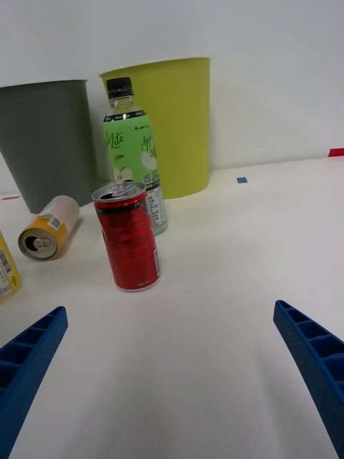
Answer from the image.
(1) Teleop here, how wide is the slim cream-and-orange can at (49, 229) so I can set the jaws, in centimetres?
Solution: 5.4
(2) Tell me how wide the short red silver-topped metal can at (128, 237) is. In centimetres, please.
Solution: 5.0
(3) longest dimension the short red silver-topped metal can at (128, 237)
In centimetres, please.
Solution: 11.4
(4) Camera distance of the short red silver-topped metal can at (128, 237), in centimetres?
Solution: 26.6
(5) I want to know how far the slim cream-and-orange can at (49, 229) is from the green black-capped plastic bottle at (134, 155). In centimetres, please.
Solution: 14.8
